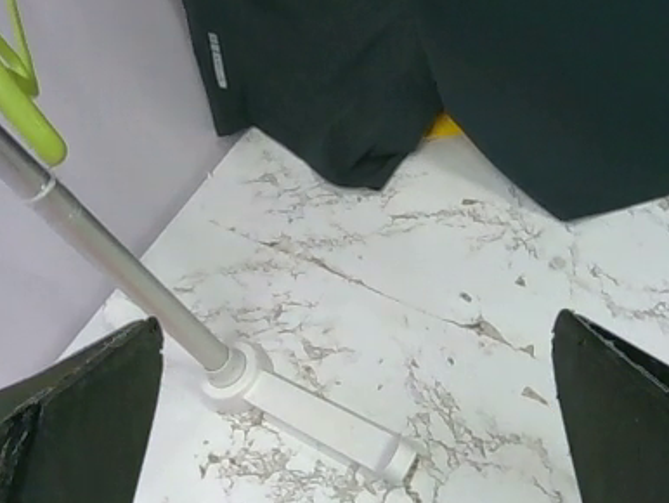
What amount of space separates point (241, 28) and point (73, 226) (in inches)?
13.12

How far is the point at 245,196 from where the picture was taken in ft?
2.422

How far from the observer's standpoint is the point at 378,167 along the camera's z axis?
2.173ft

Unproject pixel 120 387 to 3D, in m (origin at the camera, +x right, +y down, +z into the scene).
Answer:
(-0.039, 0.025, 0.126)

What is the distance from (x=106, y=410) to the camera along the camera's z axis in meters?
0.119

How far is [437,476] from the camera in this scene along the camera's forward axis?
1.561 feet

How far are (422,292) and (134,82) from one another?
1.220 ft

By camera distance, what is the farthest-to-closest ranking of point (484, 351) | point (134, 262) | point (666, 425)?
point (484, 351)
point (134, 262)
point (666, 425)

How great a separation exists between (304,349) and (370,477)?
133 mm

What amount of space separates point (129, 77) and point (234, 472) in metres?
0.405

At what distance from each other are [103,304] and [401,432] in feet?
1.286

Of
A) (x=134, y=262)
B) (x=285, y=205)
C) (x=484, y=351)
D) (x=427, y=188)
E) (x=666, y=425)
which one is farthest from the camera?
(x=285, y=205)

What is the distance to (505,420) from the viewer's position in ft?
1.567

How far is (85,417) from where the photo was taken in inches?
4.33

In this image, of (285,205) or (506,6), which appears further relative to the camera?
(285,205)

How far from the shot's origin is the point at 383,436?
0.486m

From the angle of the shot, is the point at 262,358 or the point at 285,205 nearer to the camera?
the point at 262,358

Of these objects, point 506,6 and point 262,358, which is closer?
point 506,6

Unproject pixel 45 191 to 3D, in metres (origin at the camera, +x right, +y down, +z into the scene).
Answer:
(-0.171, -0.036, 0.409)

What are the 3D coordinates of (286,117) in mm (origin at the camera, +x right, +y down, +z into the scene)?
(-51, -145, 738)

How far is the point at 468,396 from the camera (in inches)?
19.67

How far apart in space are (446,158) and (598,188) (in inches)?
6.15

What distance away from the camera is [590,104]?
20.09 inches
